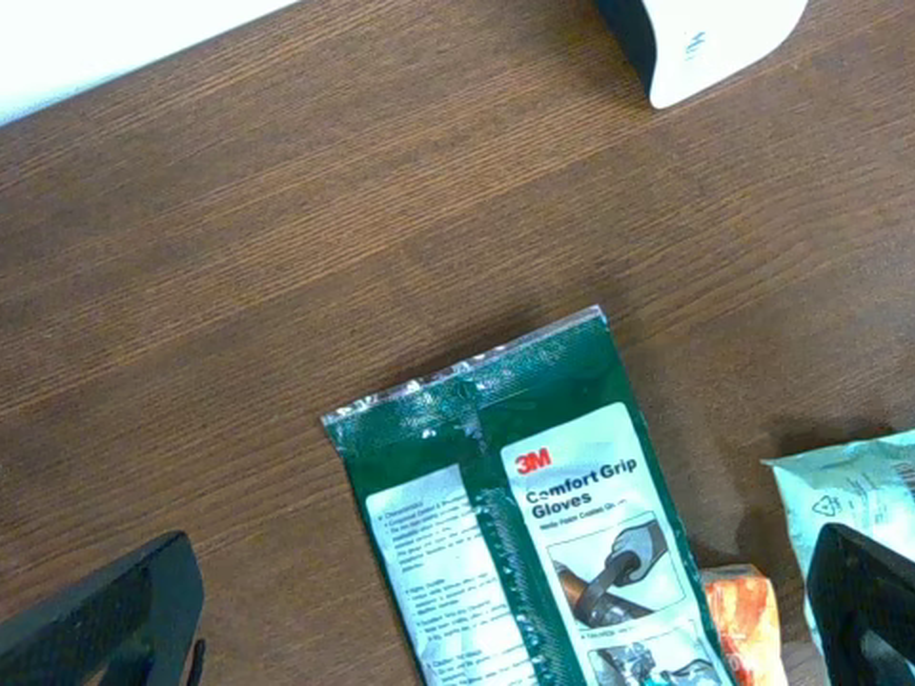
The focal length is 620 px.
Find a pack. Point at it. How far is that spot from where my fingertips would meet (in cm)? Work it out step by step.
Where the fingertips would meet: pixel (502, 563), depth ≈ 9.5 cm
Pack: pixel (527, 530), depth ≈ 27.2 cm
Ahead = object depth - fingertip depth = 27.2 - 9.5 = 17.7 cm
Right of the fingertips ≈ 0.9 cm
Down from the fingertips ≈ 4.8 cm
Distance = sqrt(ahead^2 + right^2 + down^2) = sqrt(17.7^2 + 0.9^2 + 4.8^2) = 18.4 cm
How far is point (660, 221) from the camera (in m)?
0.319
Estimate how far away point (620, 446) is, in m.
0.270
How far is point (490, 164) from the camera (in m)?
0.323
